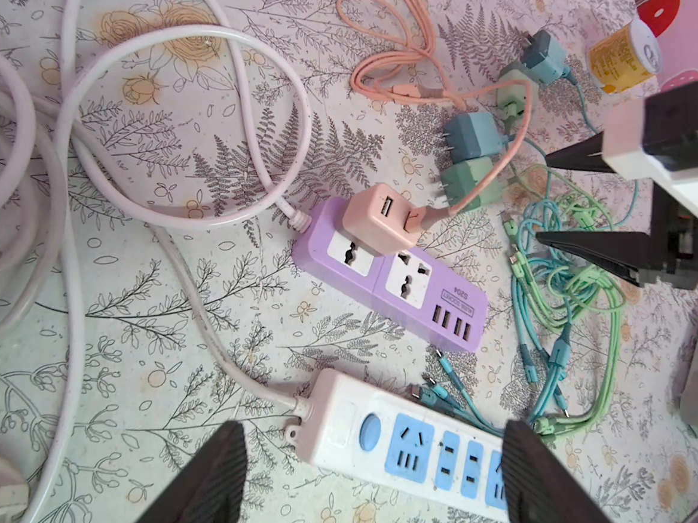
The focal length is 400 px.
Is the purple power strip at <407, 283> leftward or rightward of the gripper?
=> Right
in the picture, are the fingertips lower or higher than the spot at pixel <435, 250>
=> Lower
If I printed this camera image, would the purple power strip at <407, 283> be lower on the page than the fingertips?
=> No
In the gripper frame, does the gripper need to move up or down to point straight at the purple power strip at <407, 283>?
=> Down
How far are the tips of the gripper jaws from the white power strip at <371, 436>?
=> 18.2 centimetres
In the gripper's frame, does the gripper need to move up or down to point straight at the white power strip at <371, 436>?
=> Down
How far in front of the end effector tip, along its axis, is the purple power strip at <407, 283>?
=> 18.5 centimetres
